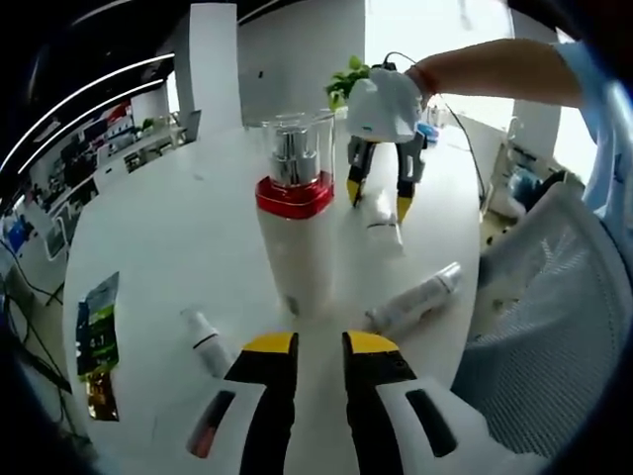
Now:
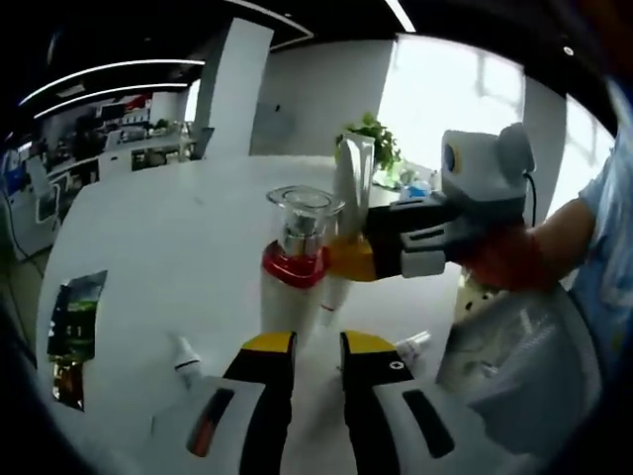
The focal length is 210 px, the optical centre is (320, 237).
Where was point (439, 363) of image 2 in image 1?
[473, 298]
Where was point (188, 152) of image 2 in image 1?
[181, 141]
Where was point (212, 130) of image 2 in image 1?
[199, 112]
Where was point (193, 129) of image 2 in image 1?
[180, 117]
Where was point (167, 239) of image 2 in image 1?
[172, 222]
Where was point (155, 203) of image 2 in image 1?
[156, 193]
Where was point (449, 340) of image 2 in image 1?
[479, 274]
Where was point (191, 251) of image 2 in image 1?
[197, 226]
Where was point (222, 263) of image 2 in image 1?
[229, 229]
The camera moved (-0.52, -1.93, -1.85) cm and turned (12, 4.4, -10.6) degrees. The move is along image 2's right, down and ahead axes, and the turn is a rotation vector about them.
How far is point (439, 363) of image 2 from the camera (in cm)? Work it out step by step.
Same point in image 1: (473, 298)
Lens distortion: too large to triangulate
Depth by eye ≈ 19.5 cm
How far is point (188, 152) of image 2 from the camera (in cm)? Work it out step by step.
Same point in image 1: (181, 141)
Lens distortion: too large to triangulate
Depth by eye ≈ 203.0 cm
